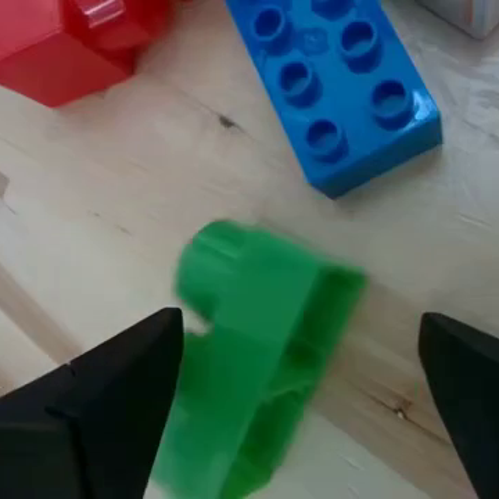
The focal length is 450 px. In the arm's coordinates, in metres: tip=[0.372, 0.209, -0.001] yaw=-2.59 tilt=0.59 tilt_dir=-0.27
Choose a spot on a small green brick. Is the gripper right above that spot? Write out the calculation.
Small green brick: at (273, 295)
Spot straight below the gripper: (303, 329)
Offset right in the image ~ -0.003 m
Offset up in the image ~ 0.009 m
Image right, in the arm's axes = (cos(yaw), sin(yaw)) = (cos(-2.59), sin(-2.59)) = (-0.852, -0.524)
Image up, in the arm's axes = (-sin(yaw), cos(yaw)) = (0.524, -0.852)
Move = offset right * image right + offset up * image up = -0.003 * (-0.852, -0.524) + 0.009 * (0.524, -0.852) = (0.007, -0.006) m
Target = tip + move = (0.372, 0.209) + (0.007, -0.006) = (0.379, 0.203) m
Length of the move = sqrt(0.007**2 + (-0.006)**2) = 0.009 m
Lined up (within 0.02 m)? 0.009 < 0.02, so yes
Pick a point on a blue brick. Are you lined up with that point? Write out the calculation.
Blue brick: at (359, 115)
Spot straight below the gripper: (303, 329)
Offset right in the image ~ 0.016 m
Offset up in the image ~ 0.049 m
Image right, in the arm's axes = (cos(yaw), sin(yaw)) = (cos(-2.59), sin(-2.59)) = (-0.852, -0.524)
Image up, in the arm's axes = (-sin(yaw), cos(yaw)) = (0.524, -0.852)
Move = offset right * image right + offset up * image up = 0.016 * (-0.852, -0.524) + 0.049 * (0.524, -0.852) = (0.012, -0.050) m
Target = tip + move = (0.372, 0.209) + (0.012, -0.050) = (0.384, 0.159) m
Length of the move = sqrt(0.012**2 + (-0.050)**2) = 0.051 m
Lined up (within 0.02 m)? 0.051 >= 0.02, so no
